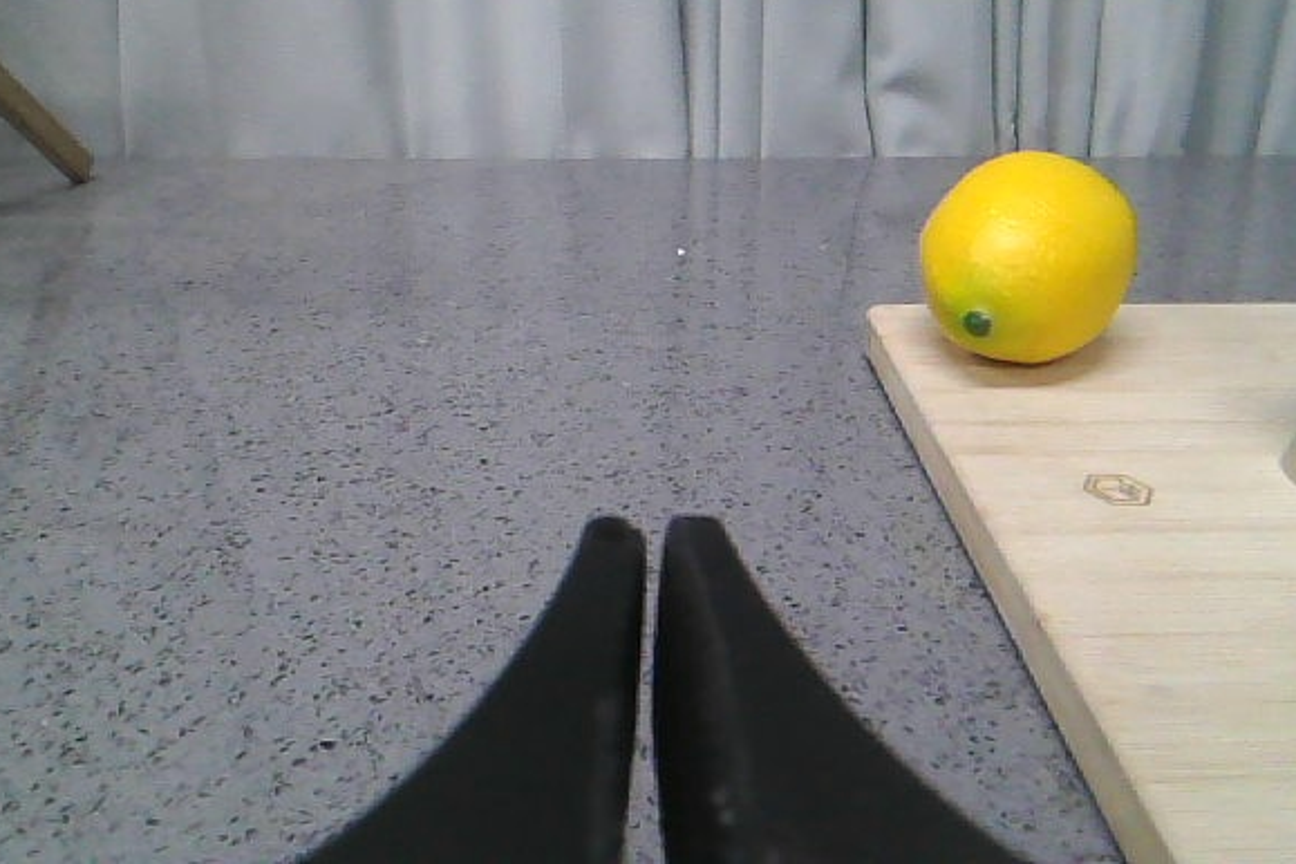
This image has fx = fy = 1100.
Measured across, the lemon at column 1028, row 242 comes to 6.7 cm.
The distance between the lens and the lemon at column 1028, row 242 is 34.1 cm.
